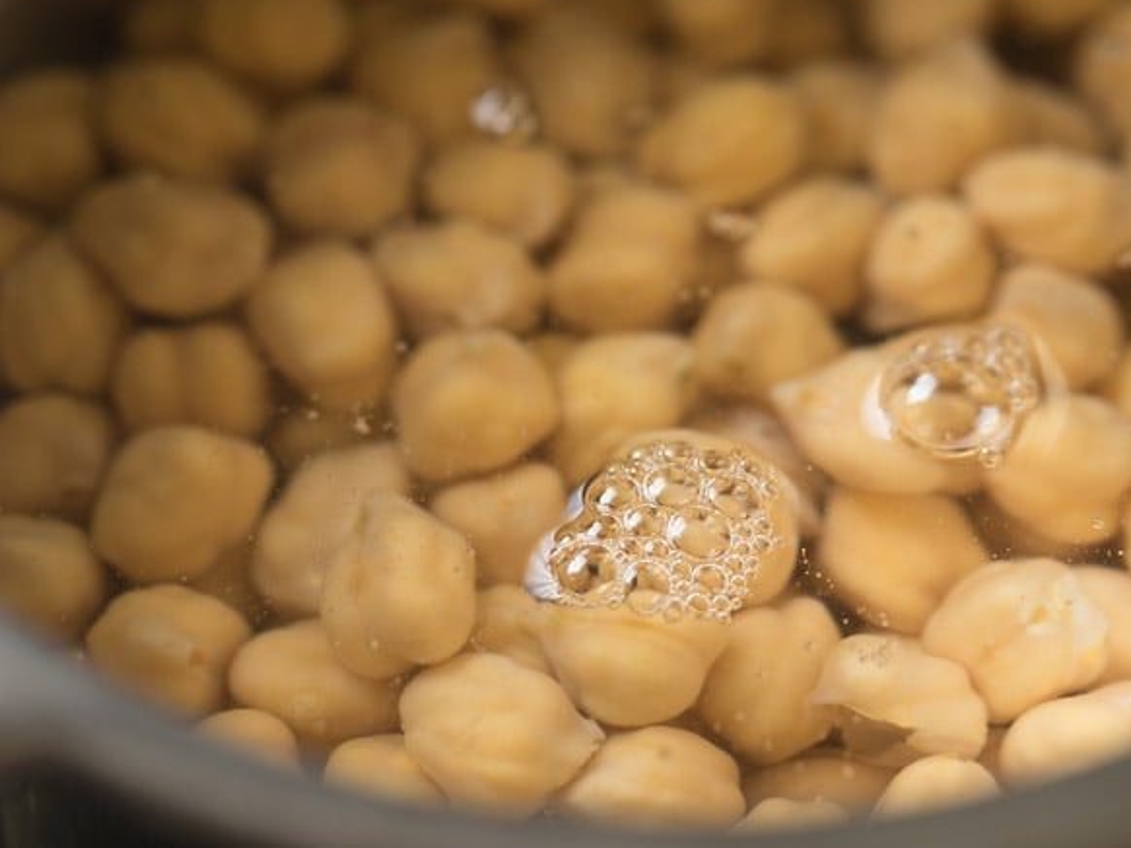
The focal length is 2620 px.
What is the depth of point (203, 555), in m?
0.180
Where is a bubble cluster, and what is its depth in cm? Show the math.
Position in the image: (663, 533)
Edges: (527, 576), (778, 496)
Size in the image = sqrt((778 - 527)**2 + (576 - 496)**2) = 263 px
Real size ~ 1.8 cm
Distance from the camera = focal length * real size / size in the image = 2620 * 1.8 / 263 = 17.9 cm
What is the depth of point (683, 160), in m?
0.201
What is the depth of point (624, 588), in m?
0.176
